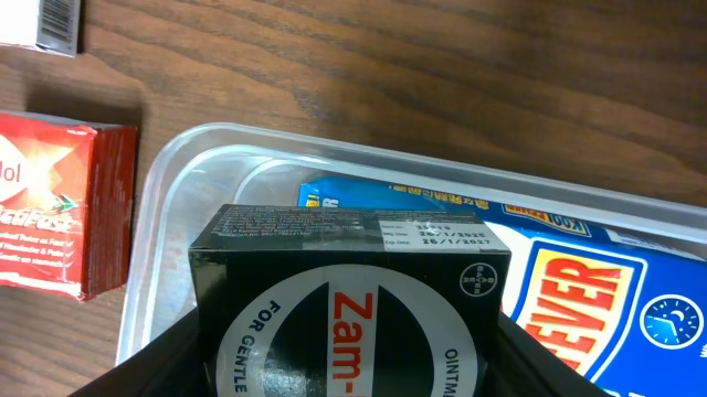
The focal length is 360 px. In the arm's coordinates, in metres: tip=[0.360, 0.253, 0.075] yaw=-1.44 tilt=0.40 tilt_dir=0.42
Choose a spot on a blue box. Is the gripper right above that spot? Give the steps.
Blue box: pixel (602, 280)
Spot straight below the gripper: (349, 328)
Error right in the picture ≈ 0.090 m
Error up in the picture ≈ 0.002 m
Picture right, in the arm's axes = (cos(yaw), sin(yaw)) = (cos(-1.44), sin(-1.44)) = (0.130, -0.991)
Picture up, in the arm's axes = (-sin(yaw), cos(yaw)) = (0.991, 0.130)
Move = error right × picture right + error up × picture up = 0.090 × (0.130, -0.991) + 0.002 × (0.991, 0.130) = (0.014, -0.089) m
Goal = tip + move = (0.360, 0.253) + (0.014, -0.089) = (0.374, 0.164) m
Distance to move = √(0.014² + (-0.089)²) = 0.090 m
Lined up (within 0.02 m)? 0.090 ≥ 0.02, so no
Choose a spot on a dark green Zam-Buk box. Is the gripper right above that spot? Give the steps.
Dark green Zam-Buk box: pixel (348, 298)
Spot straight below the gripper: (349, 328)
Error right in the picture ≈ 0.003 m
Error up in the picture ≈ 0.016 m
Picture right, in the arm's axes = (cos(yaw), sin(yaw)) = (cos(-1.44), sin(-1.44)) = (0.130, -0.991)
Picture up, in the arm's axes = (-sin(yaw), cos(yaw)) = (0.991, 0.130)
Move = error right × picture right + error up × picture up = 0.003 × (0.130, -0.991) + 0.016 × (0.991, 0.130) = (0.016, -0.001) m
Goal = tip + move = (0.360, 0.253) + (0.016, -0.001) = (0.376, 0.252) m
Distance to move = √(0.016² + (-0.001)²) = 0.016 m
Lined up (within 0.02 m)? 0.016 < 0.02, so yes
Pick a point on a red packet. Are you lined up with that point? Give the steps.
Red packet: pixel (55, 210)
Spot straight below the gripper: (349, 328)
Error right in the picture ≈ -0.141 m
Error up in the picture ≈ 0.025 m
Picture right, in the arm's axes = (cos(yaw), sin(yaw)) = (cos(-1.44), sin(-1.44)) = (0.130, -0.991)
Picture up, in the arm's axes = (-sin(yaw), cos(yaw)) = (0.991, 0.130)
Move = error right × picture right + error up × picture up = -0.141 × (0.130, -0.991) + 0.025 × (0.991, 0.130) = (0.006, 0.143) m
Goal = tip + move = (0.360, 0.253) + (0.006, 0.143) = (0.366, 0.396) m
Distance to move = √(0.006² + 0.143²) = 0.143 m
Lined up (within 0.02 m)? 0.143 ≥ 0.02, so no
